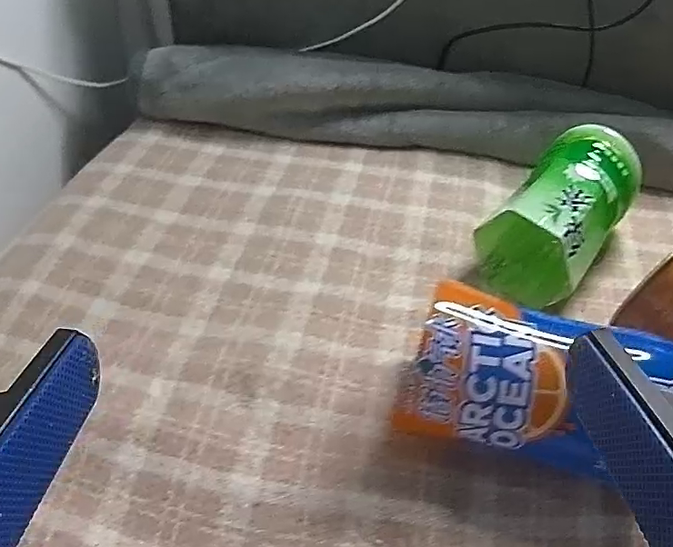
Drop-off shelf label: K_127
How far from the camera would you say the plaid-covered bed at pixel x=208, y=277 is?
28.7 cm

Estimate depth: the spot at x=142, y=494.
20.0 cm

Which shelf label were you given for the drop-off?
The drop-off shelf label is K_127.

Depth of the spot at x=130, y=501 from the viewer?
19.7 cm

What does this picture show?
It shows a few packaged items lying on a plaid cloth surface, seen between two blue gripper fingers.

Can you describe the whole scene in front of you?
I see a surface covered in beige and brown plaid fabric, with a grey fabric roll along the back and some cables behind it. On the right are a green container lying on its side, a blue and orange item printed with 'ARCTIC OCEAN', and part of a brown object at the edge. My two blue gripper fingers show at the lower left and right.

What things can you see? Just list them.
Green container, blue and orange item, brown object, plaid fabric, grey fabric roll, cables

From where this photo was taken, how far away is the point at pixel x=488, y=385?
19.0 cm

